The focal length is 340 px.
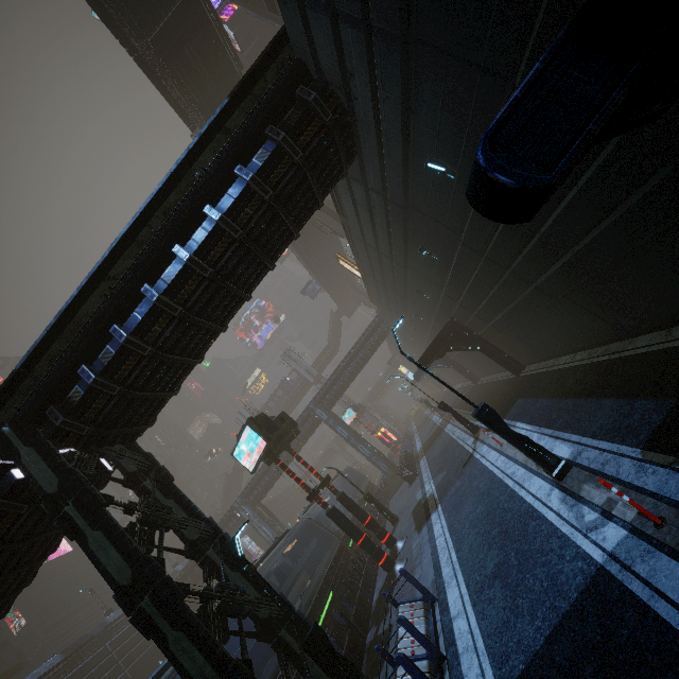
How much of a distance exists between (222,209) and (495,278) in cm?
963

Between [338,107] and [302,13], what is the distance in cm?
213

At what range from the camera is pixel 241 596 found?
8781 mm

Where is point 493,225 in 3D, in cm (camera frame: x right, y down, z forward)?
(447, -330, 984)

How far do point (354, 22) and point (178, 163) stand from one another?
509 cm

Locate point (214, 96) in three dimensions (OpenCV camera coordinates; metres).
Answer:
(-8.47, -16.54, 23.06)

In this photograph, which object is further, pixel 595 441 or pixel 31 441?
pixel 31 441

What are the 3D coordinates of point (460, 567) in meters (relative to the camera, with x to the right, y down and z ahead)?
(3.58, 6.71, 10.02)

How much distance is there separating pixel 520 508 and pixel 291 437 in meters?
13.1

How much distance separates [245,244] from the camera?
9539 millimetres

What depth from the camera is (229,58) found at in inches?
880

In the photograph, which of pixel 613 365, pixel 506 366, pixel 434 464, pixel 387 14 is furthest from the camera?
pixel 434 464

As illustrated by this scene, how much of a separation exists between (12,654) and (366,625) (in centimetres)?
4876

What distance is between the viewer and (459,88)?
694cm

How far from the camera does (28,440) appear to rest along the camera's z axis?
352 inches

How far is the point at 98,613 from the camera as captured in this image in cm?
4241

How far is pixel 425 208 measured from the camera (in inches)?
469

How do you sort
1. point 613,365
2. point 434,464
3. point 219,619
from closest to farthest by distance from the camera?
point 219,619
point 613,365
point 434,464

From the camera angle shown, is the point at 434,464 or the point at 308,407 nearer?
the point at 434,464

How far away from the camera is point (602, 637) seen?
15.9 feet

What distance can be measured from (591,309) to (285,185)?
999 centimetres

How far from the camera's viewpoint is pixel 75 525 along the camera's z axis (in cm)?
825
